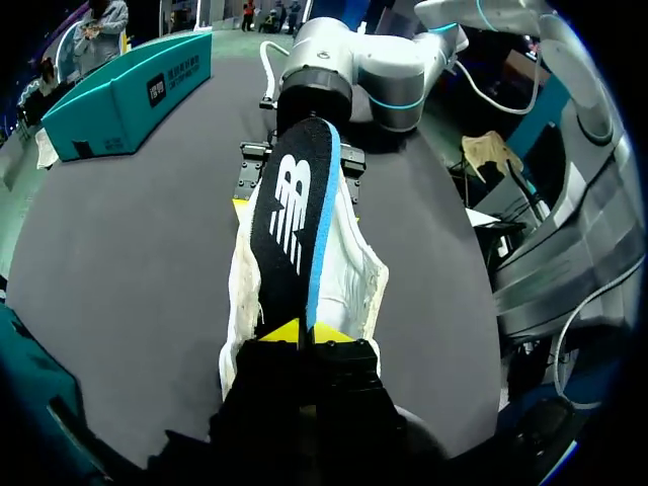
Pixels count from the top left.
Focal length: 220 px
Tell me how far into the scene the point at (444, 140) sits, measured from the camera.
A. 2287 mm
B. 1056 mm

A. 2287 mm

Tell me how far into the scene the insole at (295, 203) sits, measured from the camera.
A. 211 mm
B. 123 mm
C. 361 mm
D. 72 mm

B. 123 mm

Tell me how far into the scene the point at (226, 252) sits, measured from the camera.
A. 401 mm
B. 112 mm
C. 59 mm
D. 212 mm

D. 212 mm

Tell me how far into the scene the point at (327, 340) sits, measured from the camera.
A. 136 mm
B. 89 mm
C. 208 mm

B. 89 mm

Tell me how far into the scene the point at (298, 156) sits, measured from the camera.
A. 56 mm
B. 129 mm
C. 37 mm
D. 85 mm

B. 129 mm

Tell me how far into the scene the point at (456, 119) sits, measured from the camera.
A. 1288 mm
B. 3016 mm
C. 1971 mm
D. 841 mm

B. 3016 mm

